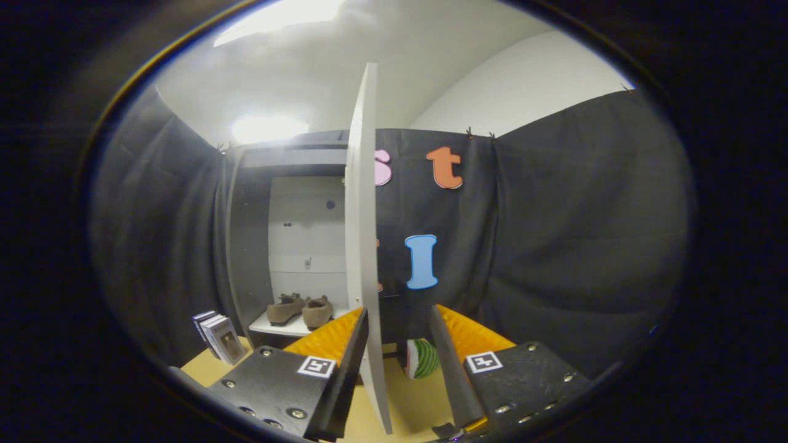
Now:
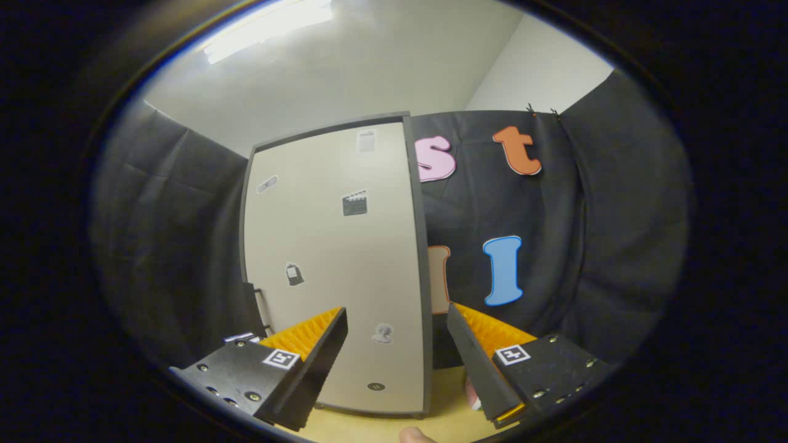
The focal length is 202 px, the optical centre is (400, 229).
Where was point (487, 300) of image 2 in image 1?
[408, 284]
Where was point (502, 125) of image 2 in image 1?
[438, 145]
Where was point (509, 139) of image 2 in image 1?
[440, 158]
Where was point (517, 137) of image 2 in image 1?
[447, 156]
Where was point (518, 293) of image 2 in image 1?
[434, 281]
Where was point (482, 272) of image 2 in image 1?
[403, 261]
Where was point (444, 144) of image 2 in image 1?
[386, 157]
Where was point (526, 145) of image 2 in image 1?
[453, 164]
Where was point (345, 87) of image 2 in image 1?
[313, 86]
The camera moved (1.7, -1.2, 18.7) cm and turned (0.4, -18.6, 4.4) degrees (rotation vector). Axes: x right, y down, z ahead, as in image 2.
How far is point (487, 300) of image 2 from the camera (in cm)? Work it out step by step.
Match in image 1: (408, 284)
Lens distortion: too large to triangulate
Estimated depth ≈ 70.6 cm
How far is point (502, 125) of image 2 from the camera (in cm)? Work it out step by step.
Match in image 1: (438, 145)
Lens distortion: too large to triangulate
Estimated depth ≈ 76.1 cm
